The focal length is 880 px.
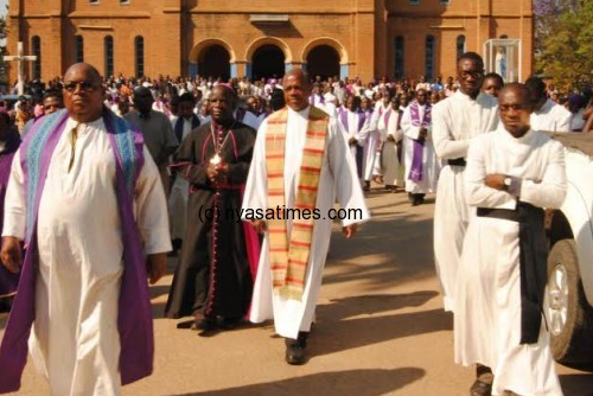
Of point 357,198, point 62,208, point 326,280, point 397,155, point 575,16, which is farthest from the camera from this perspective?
point 575,16

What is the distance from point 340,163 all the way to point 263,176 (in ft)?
1.88

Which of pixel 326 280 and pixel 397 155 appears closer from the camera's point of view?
pixel 326 280

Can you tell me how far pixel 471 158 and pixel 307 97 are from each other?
70.5 inches

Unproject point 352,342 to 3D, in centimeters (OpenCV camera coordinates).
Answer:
(43, 109, 664)

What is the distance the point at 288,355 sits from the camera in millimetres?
6073

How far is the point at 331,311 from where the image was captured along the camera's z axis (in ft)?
25.1

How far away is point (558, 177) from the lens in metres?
4.79

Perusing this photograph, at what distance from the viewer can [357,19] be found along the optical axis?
4395 cm

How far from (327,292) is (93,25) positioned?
39.1m

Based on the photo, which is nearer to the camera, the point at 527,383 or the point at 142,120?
the point at 527,383

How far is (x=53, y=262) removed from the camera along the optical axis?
456 centimetres

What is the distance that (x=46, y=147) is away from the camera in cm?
467

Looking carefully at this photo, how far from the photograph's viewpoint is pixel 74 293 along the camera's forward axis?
4.63m

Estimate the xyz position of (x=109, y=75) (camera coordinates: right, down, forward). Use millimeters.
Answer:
(-9626, -6327, 45075)

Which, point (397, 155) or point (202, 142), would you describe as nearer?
point (202, 142)

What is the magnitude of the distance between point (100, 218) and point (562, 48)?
129 feet

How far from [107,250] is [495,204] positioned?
2.12 meters

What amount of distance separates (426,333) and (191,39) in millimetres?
38724

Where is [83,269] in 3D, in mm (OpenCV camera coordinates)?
(-1112, 375, 4556)

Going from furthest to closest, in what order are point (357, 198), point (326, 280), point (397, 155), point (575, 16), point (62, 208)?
point (575, 16) → point (397, 155) → point (326, 280) → point (357, 198) → point (62, 208)

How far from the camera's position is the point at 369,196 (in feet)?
53.9

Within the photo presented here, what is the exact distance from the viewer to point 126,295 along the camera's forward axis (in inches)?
184
